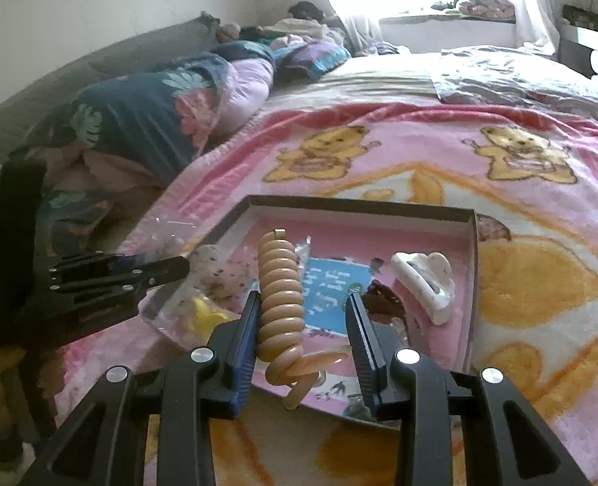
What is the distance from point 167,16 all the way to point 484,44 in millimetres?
2588

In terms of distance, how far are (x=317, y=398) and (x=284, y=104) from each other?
0.940m

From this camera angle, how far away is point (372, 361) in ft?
0.245

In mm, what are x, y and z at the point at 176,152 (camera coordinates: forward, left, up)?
(549, 259, 187)

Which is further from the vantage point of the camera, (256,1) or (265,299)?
(256,1)

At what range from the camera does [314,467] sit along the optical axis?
0.531 feet

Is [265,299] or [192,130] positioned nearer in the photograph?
[265,299]

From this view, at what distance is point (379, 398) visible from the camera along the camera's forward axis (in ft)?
0.204

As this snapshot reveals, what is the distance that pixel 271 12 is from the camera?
213.2 centimetres

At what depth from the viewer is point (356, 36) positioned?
1.993 metres

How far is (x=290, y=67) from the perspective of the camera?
1.103m

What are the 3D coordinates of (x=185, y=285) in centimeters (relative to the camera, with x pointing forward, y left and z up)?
(32.0, 13.3, -5.0)

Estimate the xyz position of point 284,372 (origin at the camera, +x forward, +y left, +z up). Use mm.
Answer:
(99, 6, -48)

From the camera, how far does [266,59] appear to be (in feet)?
3.358

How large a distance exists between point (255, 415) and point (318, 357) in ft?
0.487

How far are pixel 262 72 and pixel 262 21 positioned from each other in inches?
78.20

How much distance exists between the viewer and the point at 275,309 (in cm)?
10.8

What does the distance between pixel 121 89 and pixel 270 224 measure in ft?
1.490

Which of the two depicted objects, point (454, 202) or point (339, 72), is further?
point (339, 72)

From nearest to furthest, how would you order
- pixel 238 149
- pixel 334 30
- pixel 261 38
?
pixel 238 149 → pixel 261 38 → pixel 334 30

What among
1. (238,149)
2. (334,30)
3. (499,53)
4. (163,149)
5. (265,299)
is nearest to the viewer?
(265,299)

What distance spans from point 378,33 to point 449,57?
1396 millimetres

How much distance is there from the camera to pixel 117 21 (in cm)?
112.3
